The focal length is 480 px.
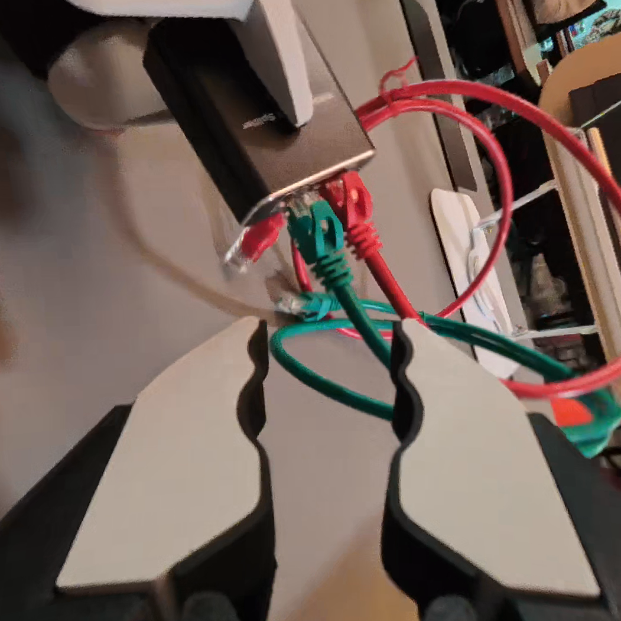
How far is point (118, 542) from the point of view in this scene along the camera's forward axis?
6.7 cm

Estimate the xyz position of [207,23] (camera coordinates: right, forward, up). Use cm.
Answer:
(-2.9, 14.7, 8.1)

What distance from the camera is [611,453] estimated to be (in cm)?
397.2

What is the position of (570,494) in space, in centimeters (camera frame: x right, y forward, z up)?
(4.2, 7.3, -3.0)

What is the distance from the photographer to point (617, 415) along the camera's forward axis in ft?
0.56

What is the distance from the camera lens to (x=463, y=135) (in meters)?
0.68

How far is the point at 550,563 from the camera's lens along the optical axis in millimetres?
62

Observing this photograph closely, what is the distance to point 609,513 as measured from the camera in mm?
70

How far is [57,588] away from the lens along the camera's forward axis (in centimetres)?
6.1

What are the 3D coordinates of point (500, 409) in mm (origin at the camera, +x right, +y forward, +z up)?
(38, 92, -20)

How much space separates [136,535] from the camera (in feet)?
0.22

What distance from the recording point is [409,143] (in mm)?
497

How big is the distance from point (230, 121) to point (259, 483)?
10.6 centimetres
